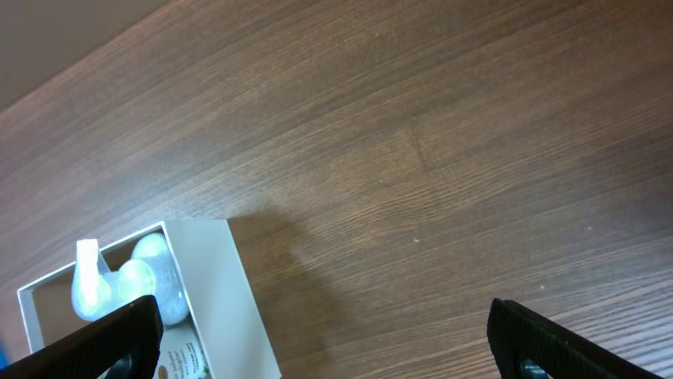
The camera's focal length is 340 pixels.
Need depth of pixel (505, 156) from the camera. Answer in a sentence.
Measured from the camera, pixel (505, 156) is 33.1 cm away.
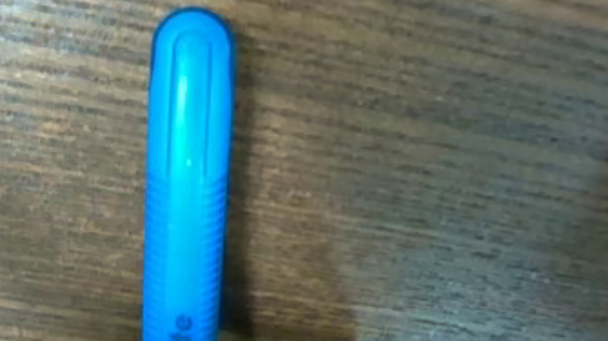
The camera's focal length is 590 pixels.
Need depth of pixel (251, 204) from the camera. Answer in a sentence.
Measured from the camera, pixel (251, 204) is 9.0 cm away.
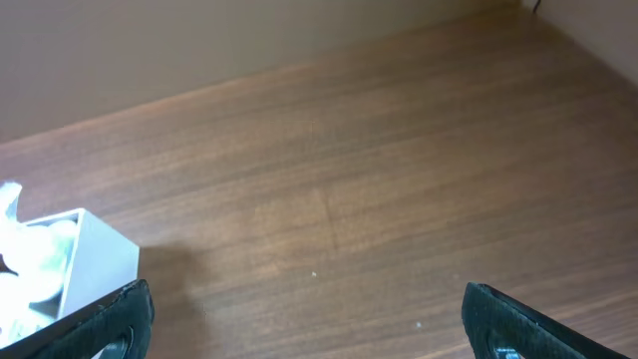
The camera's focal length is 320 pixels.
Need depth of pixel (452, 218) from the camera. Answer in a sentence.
Measured from the camera, pixel (452, 218) is 38.7 cm away.
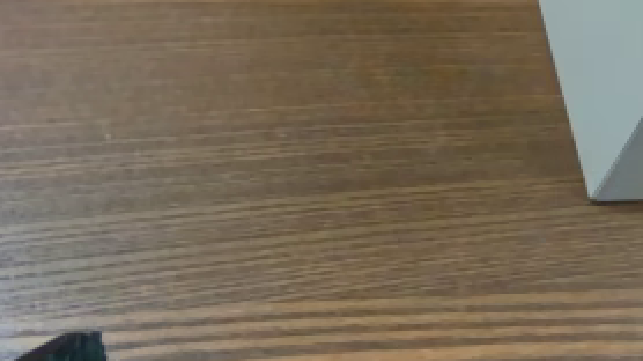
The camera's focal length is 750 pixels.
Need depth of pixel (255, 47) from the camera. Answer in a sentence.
Measured from the camera, pixel (255, 47) is 27.1 cm away.
